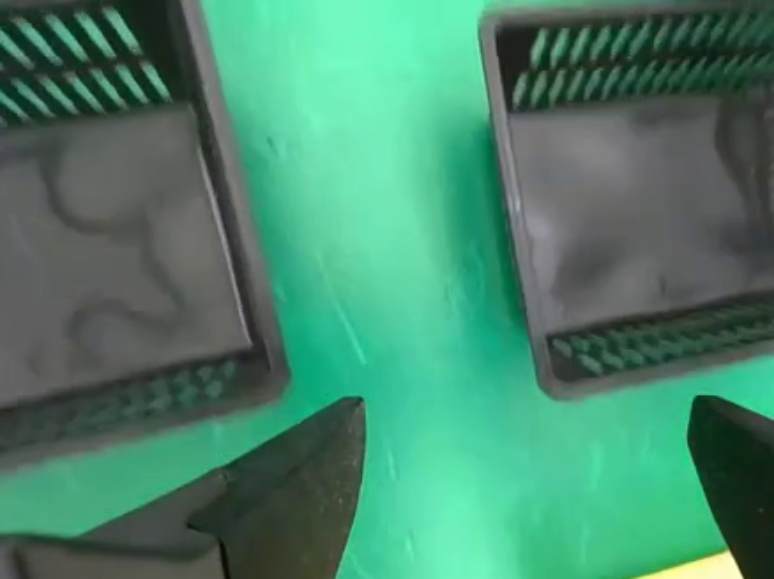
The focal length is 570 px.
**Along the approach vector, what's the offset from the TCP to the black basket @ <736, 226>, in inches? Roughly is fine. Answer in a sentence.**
Looking down the gripper's axis, the fingertips are behind the black basket @ <736, 226> by 5 in.

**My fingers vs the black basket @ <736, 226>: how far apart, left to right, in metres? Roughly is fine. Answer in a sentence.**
The lateral shift required before the jaws line up with the black basket @ <736, 226> is 0.10 m right.

